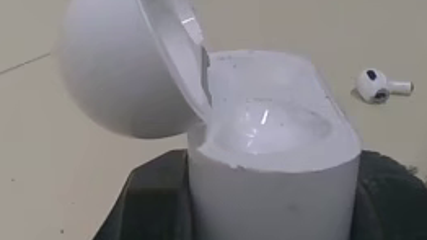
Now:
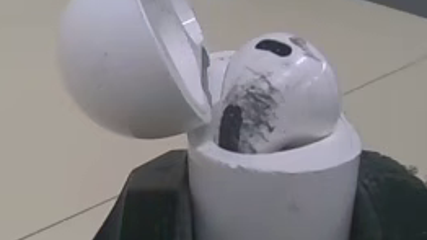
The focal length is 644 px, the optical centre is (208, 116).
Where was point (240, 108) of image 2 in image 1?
moved
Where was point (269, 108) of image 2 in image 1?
moved
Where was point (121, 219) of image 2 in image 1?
on the gripper
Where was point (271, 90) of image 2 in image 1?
moved
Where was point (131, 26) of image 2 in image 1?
moved
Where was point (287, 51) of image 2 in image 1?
moved
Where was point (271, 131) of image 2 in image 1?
moved
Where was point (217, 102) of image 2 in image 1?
moved
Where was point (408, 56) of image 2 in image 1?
out of view
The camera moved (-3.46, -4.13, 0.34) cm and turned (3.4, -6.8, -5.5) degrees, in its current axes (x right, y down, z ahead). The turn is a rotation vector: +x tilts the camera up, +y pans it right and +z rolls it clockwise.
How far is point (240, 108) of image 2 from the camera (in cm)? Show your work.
Same point in image 1: it moved, so can't triangulate
Estimated depth ≈ 7.0 cm
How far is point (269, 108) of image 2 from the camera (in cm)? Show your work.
Same point in image 1: it moved, so can't triangulate
Estimated depth ≈ 7.0 cm
